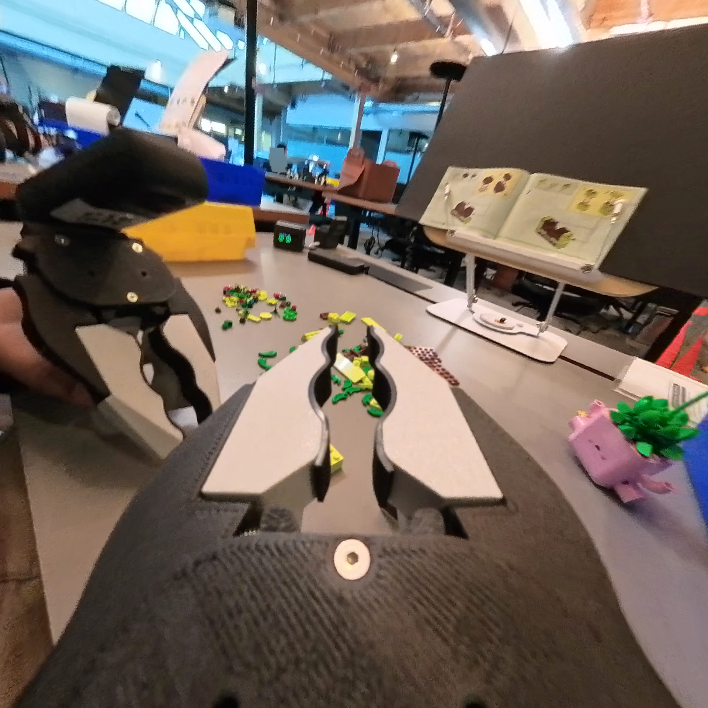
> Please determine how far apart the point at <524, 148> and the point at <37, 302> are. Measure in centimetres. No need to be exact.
My estimate is 58cm.
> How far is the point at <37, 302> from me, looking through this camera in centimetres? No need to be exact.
15cm from the camera.
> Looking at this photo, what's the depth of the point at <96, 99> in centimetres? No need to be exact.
I'd say 190cm.
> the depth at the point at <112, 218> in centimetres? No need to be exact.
Roughly 18cm.
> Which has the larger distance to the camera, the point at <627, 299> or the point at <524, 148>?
That would be the point at <627, 299>.
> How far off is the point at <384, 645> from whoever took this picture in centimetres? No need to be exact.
It's 4cm away.
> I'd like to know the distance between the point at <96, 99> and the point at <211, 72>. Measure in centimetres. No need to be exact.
It's about 148cm.
